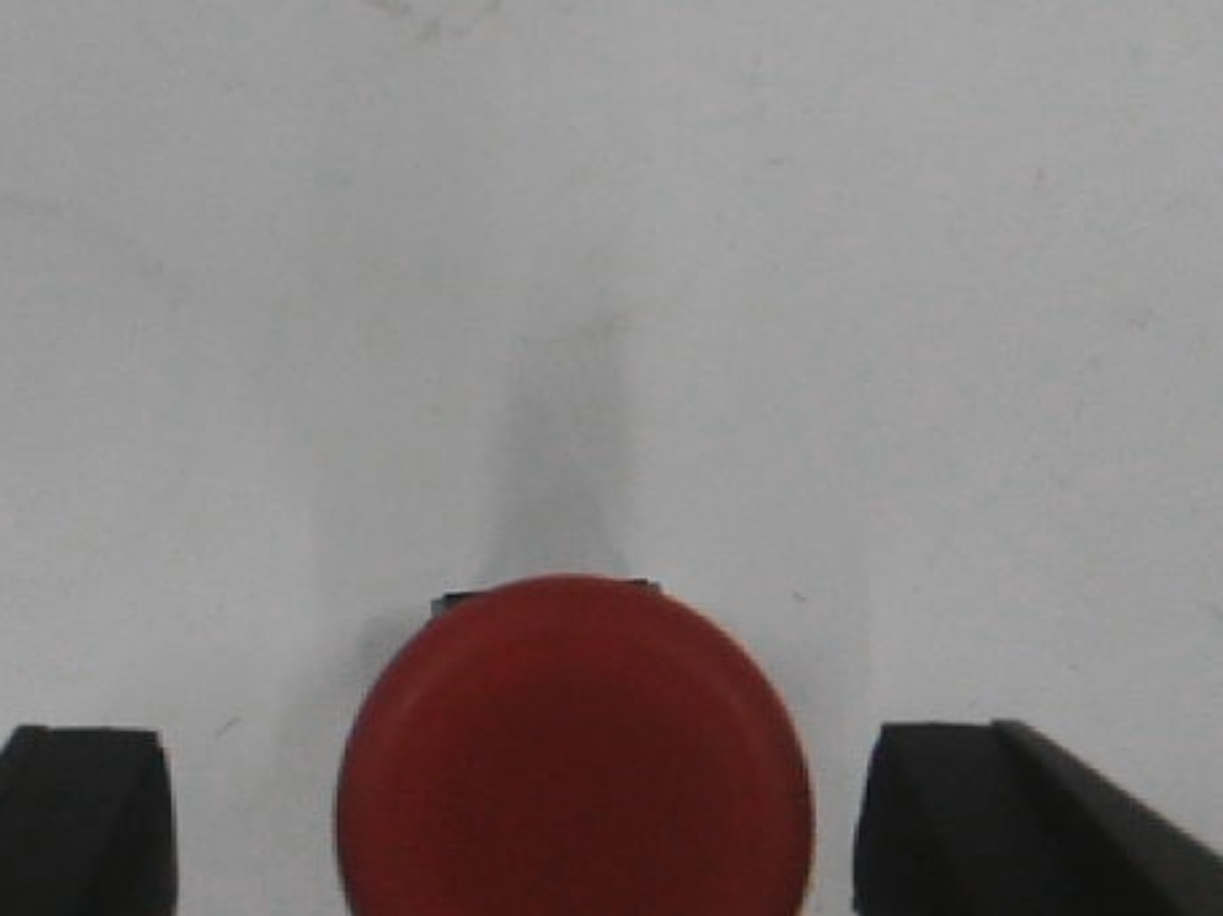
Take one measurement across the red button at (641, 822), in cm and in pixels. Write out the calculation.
Physical size ≈ 4.1 cm
Edge pixels: (338, 822), (812, 822)
Size in pixels = 812 - 338 = 474 px
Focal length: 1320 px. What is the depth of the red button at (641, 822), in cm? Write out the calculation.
Depth = focal length * physical size / size in pixels = 1320 * 4.1 / 474 = 11.4 cm
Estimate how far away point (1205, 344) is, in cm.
19.4
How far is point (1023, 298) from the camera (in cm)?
19.4
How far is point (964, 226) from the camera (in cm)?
19.4
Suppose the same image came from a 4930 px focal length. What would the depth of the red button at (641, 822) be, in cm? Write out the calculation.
Depth = focal length * physical size / size in pixels = 4930 * 4.1 / 474 = 42.6 cm
